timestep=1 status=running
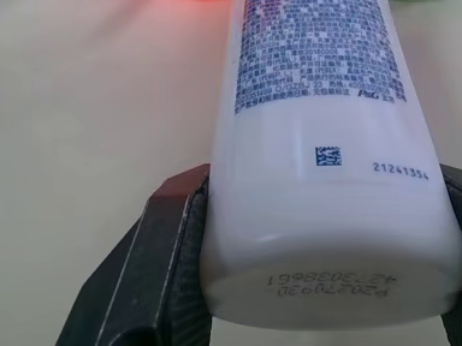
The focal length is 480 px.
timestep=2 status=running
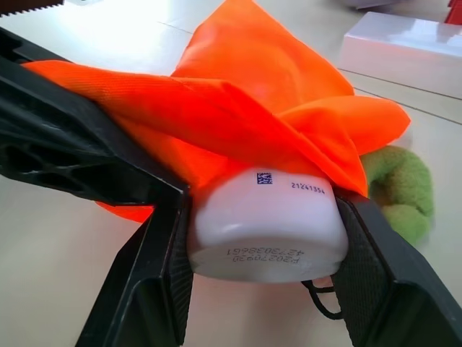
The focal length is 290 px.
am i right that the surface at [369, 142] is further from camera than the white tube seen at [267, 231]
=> yes
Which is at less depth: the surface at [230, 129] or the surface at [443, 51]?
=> the surface at [230, 129]
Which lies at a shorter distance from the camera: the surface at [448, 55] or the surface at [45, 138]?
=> the surface at [45, 138]
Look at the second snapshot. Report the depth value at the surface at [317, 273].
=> roughly 8.0 cm
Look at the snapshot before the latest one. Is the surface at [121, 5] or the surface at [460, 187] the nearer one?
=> the surface at [460, 187]
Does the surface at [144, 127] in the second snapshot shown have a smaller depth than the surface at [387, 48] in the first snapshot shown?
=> yes
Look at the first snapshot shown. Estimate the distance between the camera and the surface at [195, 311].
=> roughly 7.1 cm
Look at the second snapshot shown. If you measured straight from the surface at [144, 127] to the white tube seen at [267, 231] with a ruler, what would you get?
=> roughly 4.1 cm
